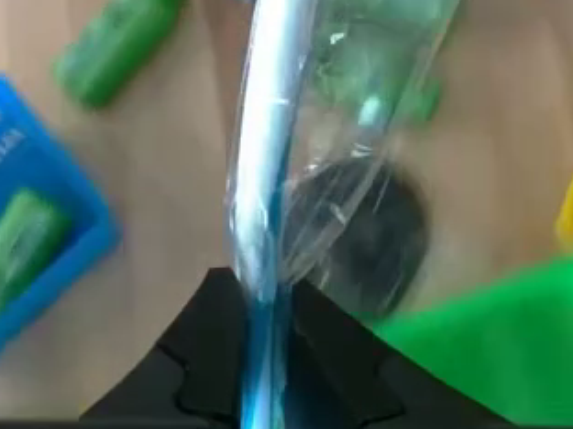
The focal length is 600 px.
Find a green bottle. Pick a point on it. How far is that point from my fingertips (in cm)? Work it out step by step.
Where the fingertips would meet: pixel (255, 310), depth ≈ 11.0 cm
Green bottle: pixel (116, 44), depth ≈ 34.6 cm
Ahead = object depth − fingertip depth = 34.6 − 11.0 = 23.6 cm
Right of the fingertips ≈ -5.9 cm
Down from the fingertips ≈ -11.3 cm
Distance = √(ahead² + right² + down²) = √(23.6² + (-5.9)² + (-11.3)²) = 26.8 cm
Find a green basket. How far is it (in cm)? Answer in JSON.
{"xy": [537, 345], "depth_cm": 24.6}
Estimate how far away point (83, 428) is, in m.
0.035
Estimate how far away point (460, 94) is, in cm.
31.5
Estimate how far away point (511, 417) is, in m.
0.242
